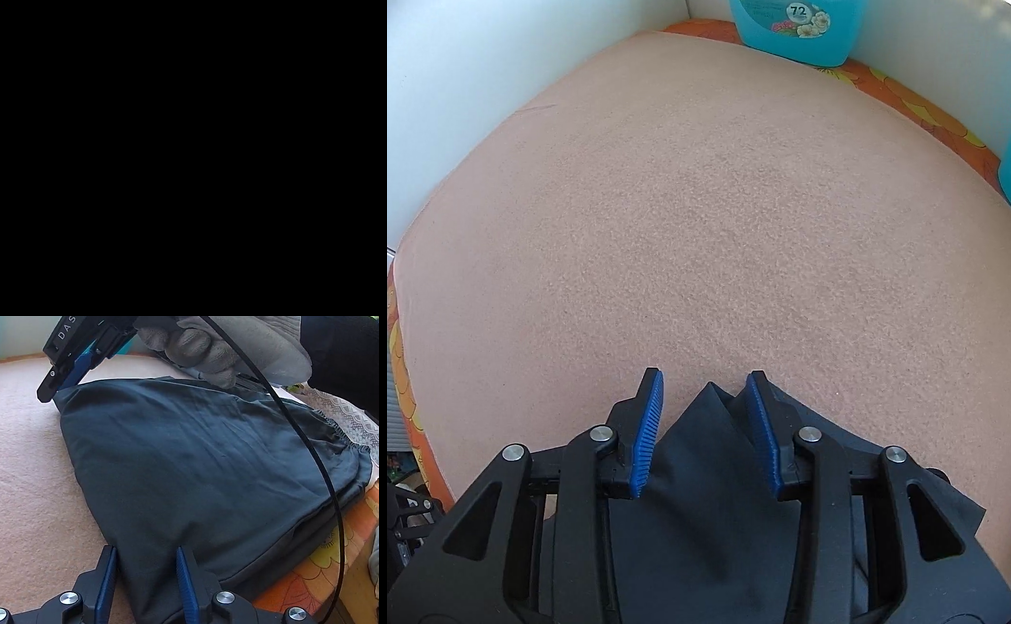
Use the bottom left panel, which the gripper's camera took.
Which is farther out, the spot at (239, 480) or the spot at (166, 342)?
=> spot at (239, 480)
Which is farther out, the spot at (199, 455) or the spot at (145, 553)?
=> spot at (199, 455)
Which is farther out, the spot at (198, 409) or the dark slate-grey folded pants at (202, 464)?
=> spot at (198, 409)
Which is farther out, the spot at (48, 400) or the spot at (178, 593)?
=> spot at (48, 400)
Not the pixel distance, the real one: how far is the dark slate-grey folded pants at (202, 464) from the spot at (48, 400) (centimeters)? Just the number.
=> 16.6
